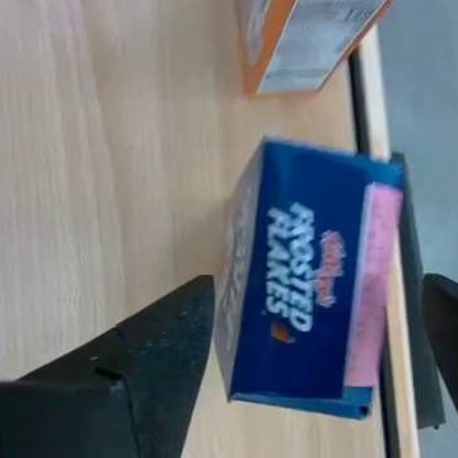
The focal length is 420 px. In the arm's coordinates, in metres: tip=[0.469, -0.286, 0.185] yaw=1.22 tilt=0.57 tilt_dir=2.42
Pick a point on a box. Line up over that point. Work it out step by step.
Box: pixel (314, 208)
Going straight down, the gripper lands at: (326, 297)
Gap right in the image ≈ -0.004 m
Gap up in the image ≈ 0.024 m
Image right, in the arm's axes = (cos(yaw), sin(yaw)) = (cos(1.22), sin(1.22)) = (0.344, 0.939)
Image up, in the arm's axes = (-sin(yaw), cos(yaw)) = (-0.939, 0.344)
Move = gap right * image right + gap up * image up = -0.004 * (0.344, 0.939) + 0.024 * (-0.939, 0.344) = (-0.024, 0.004) m
Target = tip + move = (0.469, -0.286) + (-0.024, 0.004) = (0.445, -0.282) m
Distance to move = sqrt((-0.024)^2 + 0.004^2) = 0.024 m
Lined up to begin with (within 0.02 m)? 0.024 >= 0.02, so no
